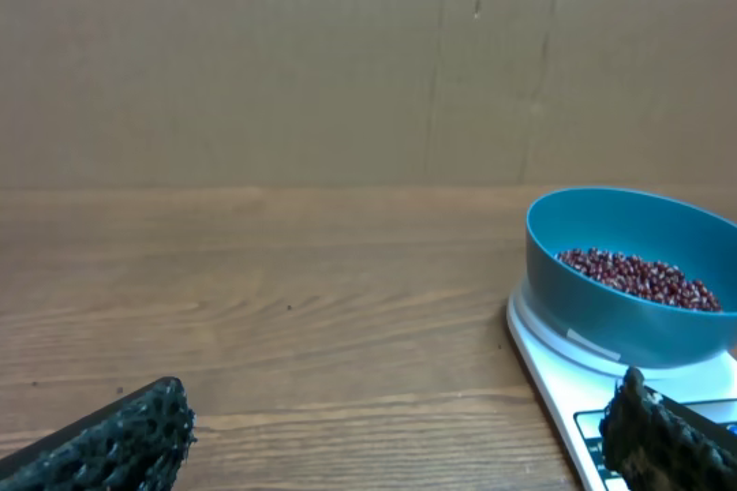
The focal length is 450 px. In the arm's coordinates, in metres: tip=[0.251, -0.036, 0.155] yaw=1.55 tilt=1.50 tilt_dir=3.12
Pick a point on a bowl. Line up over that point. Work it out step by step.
Bowl: pixel (647, 334)
Where the gripper would land: below the image
Gap right in the image ≈ 0.146 m
Gap up in the image ≈ 0.133 m
Image right, in the arm's axes = (cos(yaw), sin(yaw)) = (cos(1.55), sin(1.55)) = (0.021, 1.000)
Image up, in the arm's axes = (-sin(yaw), cos(yaw)) = (-1.000, 0.021)
Move = gap right × image right + gap up × image up = 0.146 × (0.021, 1.000) + 0.133 × (-1.000, 0.021) = (-0.130, 0.149) m
New position = tip + move = (0.251, -0.036) + (-0.130, 0.149) = (0.121, 0.113) m
Length of the move = √((-0.130)² + 0.149²) = 0.198 m
Lined up before moving (within 0.02 m)? 0.198 ≥ 0.02, so no
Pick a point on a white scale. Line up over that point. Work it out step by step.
White scale: pixel (711, 386)
Where the gripper would land: below the image
Gap right in the image ≈ 0.219 m
Gap up in the image ≈ 0.150 m
Image right, in the arm's axes = (cos(yaw), sin(yaw)) = (cos(1.55), sin(1.55)) = (0.021, 1.000)
Image up, in the arm's axes = (-sin(yaw), cos(yaw)) = (-1.000, 0.021)
Move = gap right × image right + gap up × image up = 0.219 × (0.021, 1.000) + 0.150 × (-1.000, 0.021) = (-0.145, 0.222) m
New position = tip + move = (0.251, -0.036) + (-0.145, 0.222) = (0.106, 0.186) m
Length of the move = √((-0.145)² + 0.222²) = 0.265 m
Lined up before moving (within 0.02 m)? 0.265 ≥ 0.02, so no
